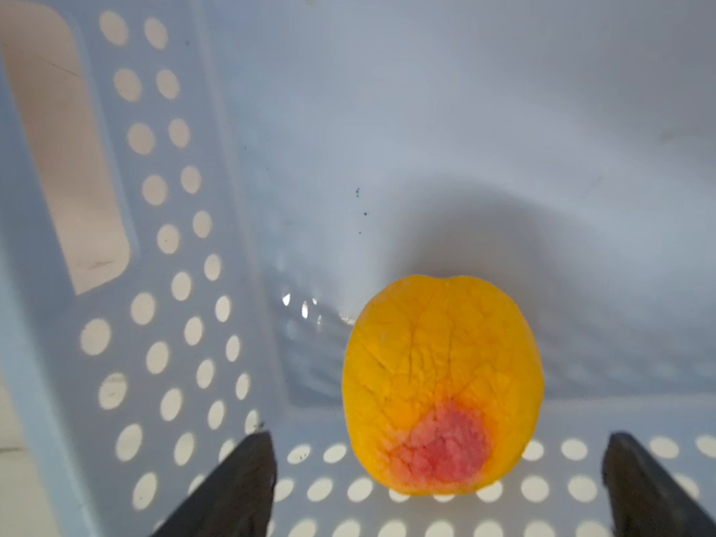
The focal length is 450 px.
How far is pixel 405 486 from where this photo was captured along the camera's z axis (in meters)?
0.13

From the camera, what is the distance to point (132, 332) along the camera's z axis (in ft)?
0.47

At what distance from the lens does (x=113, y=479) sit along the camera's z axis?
13.9 centimetres

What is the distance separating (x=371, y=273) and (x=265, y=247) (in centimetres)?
4.3

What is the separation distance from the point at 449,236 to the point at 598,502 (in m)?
0.09

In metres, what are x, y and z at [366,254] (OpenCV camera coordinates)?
(0.004, -0.006, 0.169)

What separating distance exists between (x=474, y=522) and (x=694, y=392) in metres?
0.09

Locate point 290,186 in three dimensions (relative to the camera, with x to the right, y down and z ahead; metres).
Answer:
(-0.023, -0.029, 0.169)

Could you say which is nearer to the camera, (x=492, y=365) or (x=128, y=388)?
(x=492, y=365)

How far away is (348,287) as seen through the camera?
17.7 centimetres

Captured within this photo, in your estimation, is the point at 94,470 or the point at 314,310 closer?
the point at 94,470

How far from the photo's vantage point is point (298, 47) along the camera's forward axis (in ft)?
0.49

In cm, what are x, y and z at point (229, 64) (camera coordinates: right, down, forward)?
(-4.4, -6.8, 16.0)

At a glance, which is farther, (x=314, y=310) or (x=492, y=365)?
(x=314, y=310)

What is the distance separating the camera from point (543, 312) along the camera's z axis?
15.7 centimetres

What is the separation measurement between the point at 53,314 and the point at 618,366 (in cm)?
17.3

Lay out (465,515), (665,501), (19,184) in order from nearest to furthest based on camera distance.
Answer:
(665,501), (19,184), (465,515)

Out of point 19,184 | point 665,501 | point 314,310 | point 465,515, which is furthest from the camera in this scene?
point 314,310

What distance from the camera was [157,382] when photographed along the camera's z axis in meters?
0.15

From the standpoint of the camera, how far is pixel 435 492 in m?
0.13

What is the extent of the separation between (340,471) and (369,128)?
0.369ft

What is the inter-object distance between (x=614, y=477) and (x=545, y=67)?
106mm

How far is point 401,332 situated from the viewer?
0.412ft
